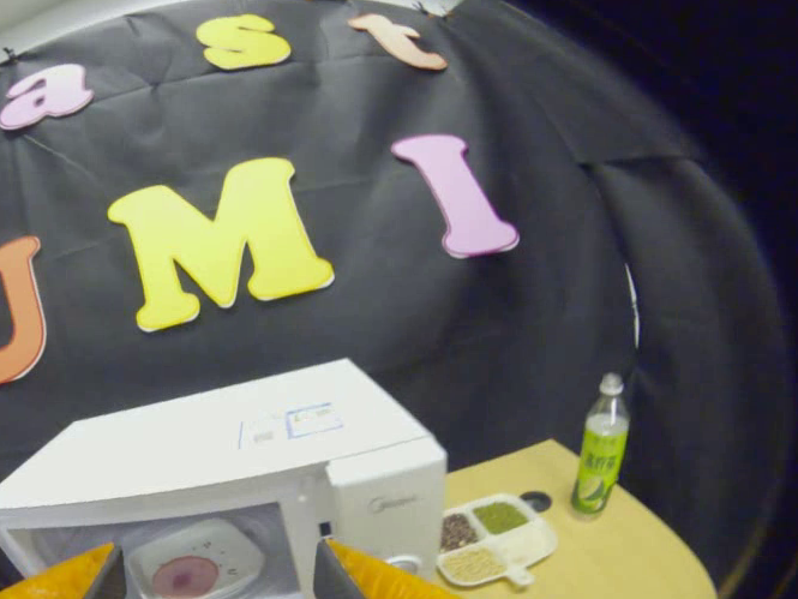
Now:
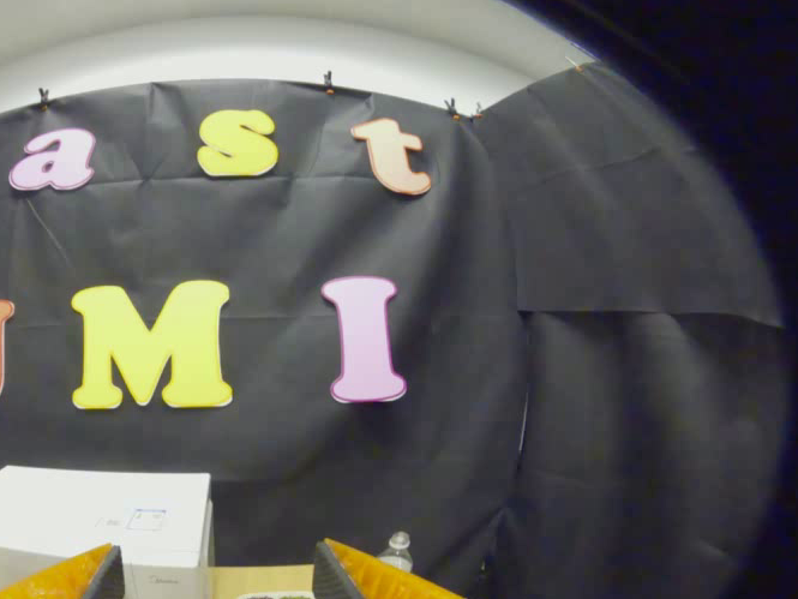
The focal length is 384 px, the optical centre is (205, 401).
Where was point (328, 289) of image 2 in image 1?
[398, 149]
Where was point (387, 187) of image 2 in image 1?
[408, 64]
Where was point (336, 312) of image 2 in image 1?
[416, 169]
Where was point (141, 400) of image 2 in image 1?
[223, 301]
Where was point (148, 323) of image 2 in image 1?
[208, 214]
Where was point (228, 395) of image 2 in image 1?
[329, 272]
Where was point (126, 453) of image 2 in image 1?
[222, 369]
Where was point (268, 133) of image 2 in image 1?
[269, 30]
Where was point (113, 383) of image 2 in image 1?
[184, 290]
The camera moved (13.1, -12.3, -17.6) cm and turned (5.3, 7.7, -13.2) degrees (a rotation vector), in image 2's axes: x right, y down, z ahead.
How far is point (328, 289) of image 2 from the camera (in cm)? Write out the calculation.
Match in image 1: (398, 149)
Lens distortion: too large to triangulate
Depth by eye ≈ 78.5 cm
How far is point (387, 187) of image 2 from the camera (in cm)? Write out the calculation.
Match in image 1: (408, 64)
Lens distortion: too large to triangulate
Depth by eye ≈ 72.6 cm
